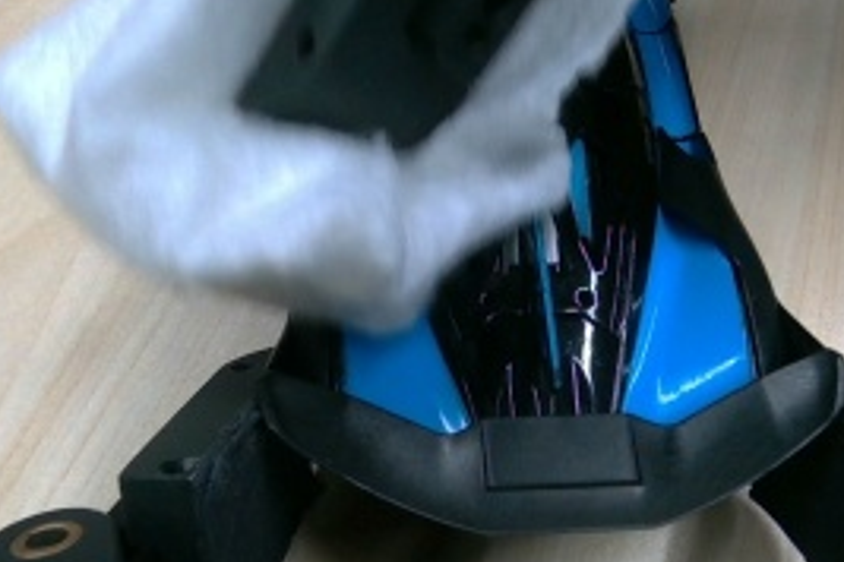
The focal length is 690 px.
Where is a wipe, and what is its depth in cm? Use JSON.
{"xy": [298, 216], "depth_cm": 6.3}
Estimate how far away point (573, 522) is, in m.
0.066
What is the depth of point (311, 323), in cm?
7.9
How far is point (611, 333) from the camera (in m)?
0.076
